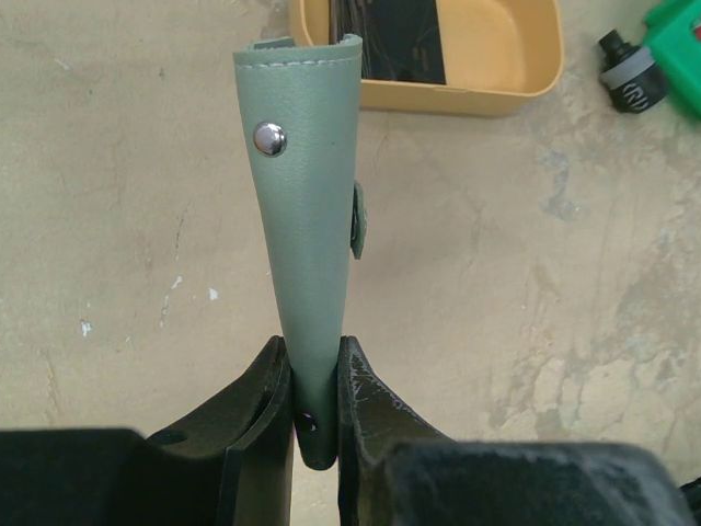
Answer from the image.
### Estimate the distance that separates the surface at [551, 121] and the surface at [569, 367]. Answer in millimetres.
195 mm

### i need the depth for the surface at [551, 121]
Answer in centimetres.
37.8 cm

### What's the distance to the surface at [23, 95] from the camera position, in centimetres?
25.7 cm

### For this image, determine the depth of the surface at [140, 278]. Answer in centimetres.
26.9 cm

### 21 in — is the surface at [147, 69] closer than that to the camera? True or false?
True

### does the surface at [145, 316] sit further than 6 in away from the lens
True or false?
True

